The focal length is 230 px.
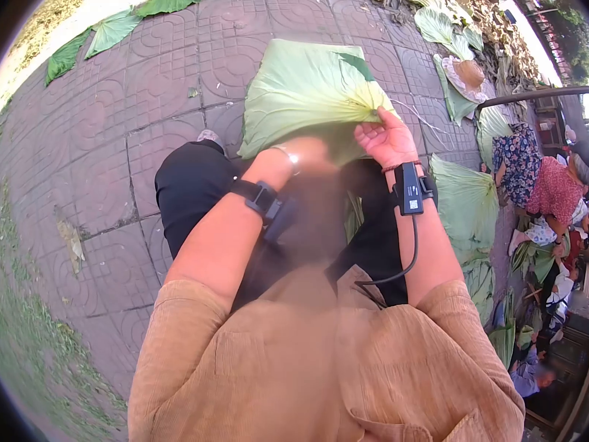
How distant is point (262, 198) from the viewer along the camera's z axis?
278mm

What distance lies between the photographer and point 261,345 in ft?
0.637

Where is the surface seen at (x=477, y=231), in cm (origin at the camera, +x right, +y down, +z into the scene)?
(95.3, 5.1, 89.6)

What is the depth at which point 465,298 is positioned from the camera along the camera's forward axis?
0.747 ft

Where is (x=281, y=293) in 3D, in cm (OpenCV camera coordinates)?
(-2.0, 11.1, 33.4)

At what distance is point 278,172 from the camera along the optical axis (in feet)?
0.926

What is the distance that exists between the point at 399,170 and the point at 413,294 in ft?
0.613

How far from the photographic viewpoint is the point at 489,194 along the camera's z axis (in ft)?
2.652

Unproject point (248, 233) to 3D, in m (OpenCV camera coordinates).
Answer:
(-0.059, 0.016, 0.285)

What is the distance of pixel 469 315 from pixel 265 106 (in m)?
0.505

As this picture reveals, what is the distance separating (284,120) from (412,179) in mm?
253

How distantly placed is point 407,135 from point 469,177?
0.855 metres

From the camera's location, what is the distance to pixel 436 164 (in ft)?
2.900

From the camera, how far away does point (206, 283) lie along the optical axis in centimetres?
24.5

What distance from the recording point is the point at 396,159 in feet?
1.048

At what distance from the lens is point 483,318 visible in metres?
1.192

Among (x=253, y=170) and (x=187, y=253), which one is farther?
(x=253, y=170)

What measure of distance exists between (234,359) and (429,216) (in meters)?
0.305

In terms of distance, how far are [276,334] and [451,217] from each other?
101.4 cm
